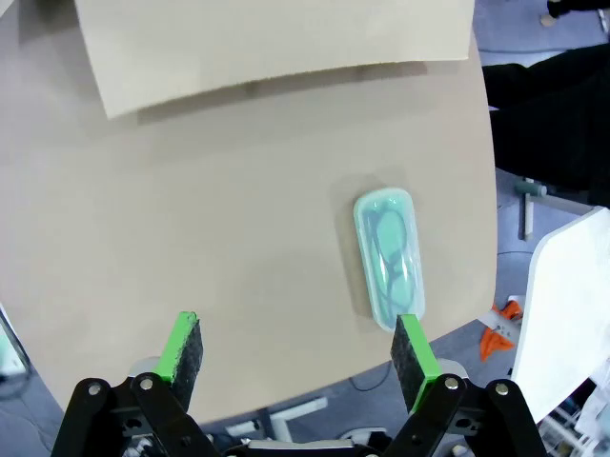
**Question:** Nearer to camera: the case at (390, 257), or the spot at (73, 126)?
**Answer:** The spot at (73, 126) is in front.

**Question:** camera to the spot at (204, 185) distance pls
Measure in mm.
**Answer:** The depth is 297 millimeters.

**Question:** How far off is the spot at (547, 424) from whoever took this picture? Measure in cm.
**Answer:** Approximately 227.8 centimeters.

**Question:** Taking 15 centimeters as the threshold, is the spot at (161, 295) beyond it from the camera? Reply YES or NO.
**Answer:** YES.

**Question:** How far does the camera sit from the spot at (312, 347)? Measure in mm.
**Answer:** Somewhere near 376 millimeters.

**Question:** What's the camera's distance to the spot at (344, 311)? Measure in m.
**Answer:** Around 0.374 meters.

